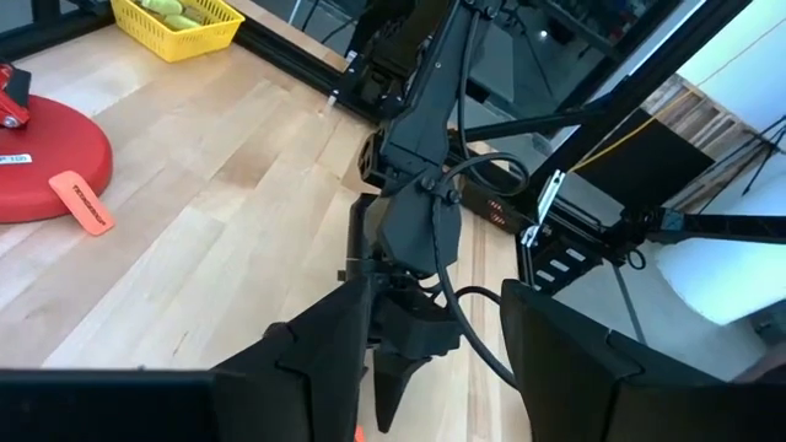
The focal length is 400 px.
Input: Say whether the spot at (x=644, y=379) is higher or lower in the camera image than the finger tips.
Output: lower
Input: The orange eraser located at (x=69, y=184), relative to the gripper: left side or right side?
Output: left
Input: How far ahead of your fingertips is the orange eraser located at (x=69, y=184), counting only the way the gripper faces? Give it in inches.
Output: approx. 9.5 in
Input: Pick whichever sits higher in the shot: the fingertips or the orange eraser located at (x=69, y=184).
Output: the orange eraser located at (x=69, y=184)
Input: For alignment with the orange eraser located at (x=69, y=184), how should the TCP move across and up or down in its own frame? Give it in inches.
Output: left by 11.8 in, then down by 1.2 in
